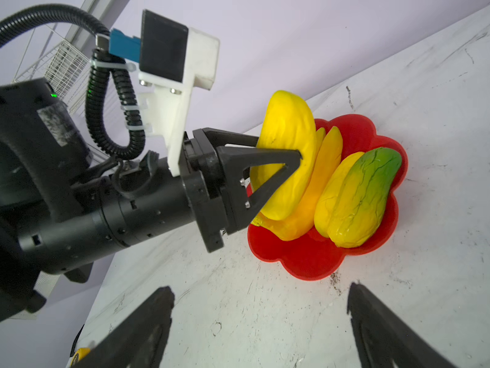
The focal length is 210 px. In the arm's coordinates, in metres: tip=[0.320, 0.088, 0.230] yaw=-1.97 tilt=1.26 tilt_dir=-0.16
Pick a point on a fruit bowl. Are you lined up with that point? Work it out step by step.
Fruit bowl: at (311, 267)
Spot straight below the gripper: (373, 337)
Offset right in the picture ~ -0.040 m
Offset up in the picture ~ 0.067 m
Picture right, in the arm's axes = (cos(yaw), sin(yaw)) = (cos(-1.97), sin(-1.97)) = (-0.389, -0.921)
Picture up, in the arm's axes = (-sin(yaw), cos(yaw)) = (0.921, -0.389)
Move = offset right * picture right + offset up * picture up = -0.040 * (-0.389, -0.921) + 0.067 * (0.921, -0.389) = (0.077, 0.011) m
Goal = tip + move = (0.320, 0.088) + (0.077, 0.011) = (0.397, 0.099) m
Distance to move = sqrt(0.077**2 + 0.011**2) = 0.078 m
Lined up (within 0.02 m)? 0.078 >= 0.02, so no
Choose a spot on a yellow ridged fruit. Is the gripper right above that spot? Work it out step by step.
Yellow ridged fruit: at (289, 128)
Spot straight below the gripper: (373, 337)
Offset right in the picture ~ 0.020 m, after correcting for the viewing angle (in raw pixels, the point is left of the landing spot)
Offset up in the picture ~ 0.126 m
Picture right, in the arm's axes = (cos(yaw), sin(yaw)) = (cos(-1.97), sin(-1.97)) = (-0.389, -0.921)
Picture up, in the arm's axes = (-sin(yaw), cos(yaw)) = (0.921, -0.389)
Move = offset right * picture right + offset up * picture up = 0.020 * (-0.389, -0.921) + 0.126 * (0.921, -0.389) = (0.108, -0.067) m
Goal = tip + move = (0.320, 0.088) + (0.108, -0.067) = (0.428, 0.021) m
Distance to move = sqrt(0.108**2 + (-0.067)**2) = 0.127 m
Lined up (within 0.02 m)? 0.127 >= 0.02, so no
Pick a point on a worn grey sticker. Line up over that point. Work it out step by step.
Worn grey sticker: at (58, 124)
Spot straight below the gripper: (373, 337)
Offset right in the picture ~ -0.073 m
Offset up in the picture ~ 0.077 m
Picture right, in the arm's axes = (cos(yaw), sin(yaw)) = (cos(-1.97), sin(-1.97)) = (-0.389, -0.921)
Picture up, in the arm's axes = (-sin(yaw), cos(yaw)) = (0.921, -0.389)
Move = offset right * picture right + offset up * picture up = -0.073 * (-0.389, -0.921) + 0.077 * (0.921, -0.389) = (0.099, 0.037) m
Goal = tip + move = (0.320, 0.088) + (0.099, 0.037) = (0.419, 0.125) m
Distance to move = sqrt(0.099**2 + 0.037**2) = 0.106 m
Lined up before the move (within 0.02 m)? 0.106 >= 0.02, so no
